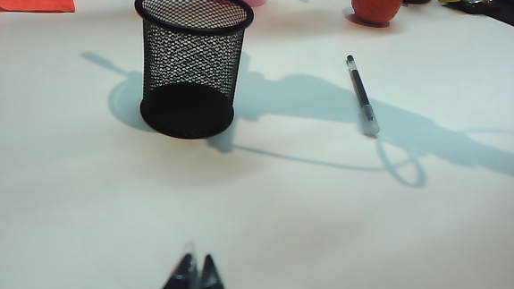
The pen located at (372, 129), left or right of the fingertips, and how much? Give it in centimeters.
Right 13.5cm.
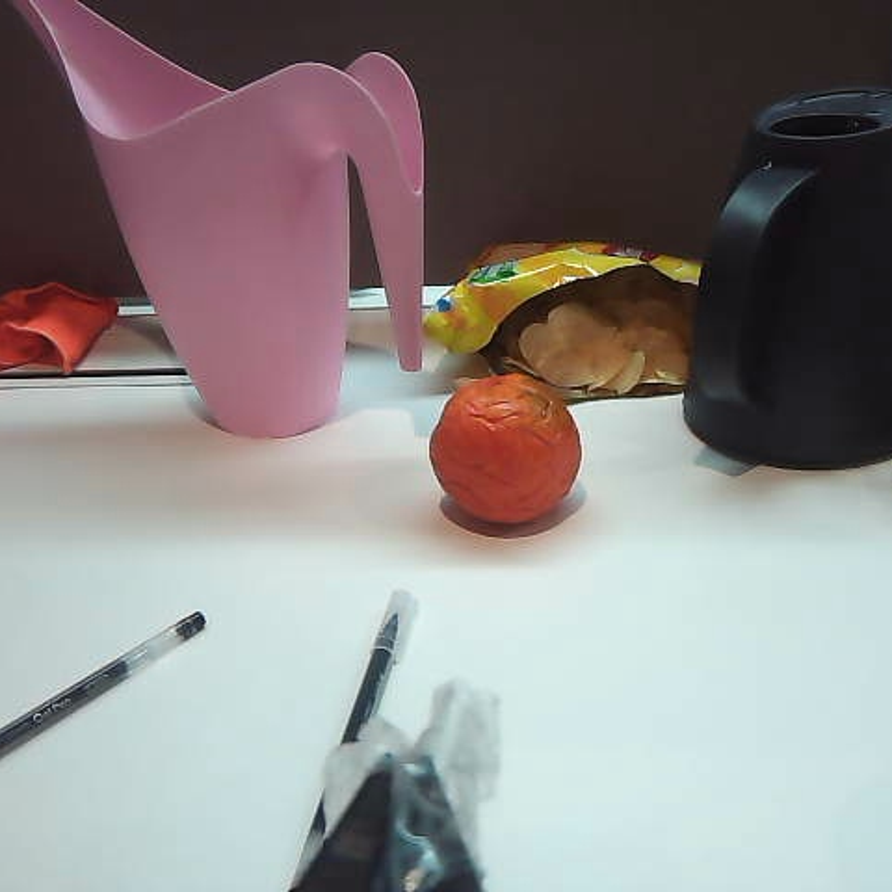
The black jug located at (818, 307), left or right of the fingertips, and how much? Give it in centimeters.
Right 16.5cm.
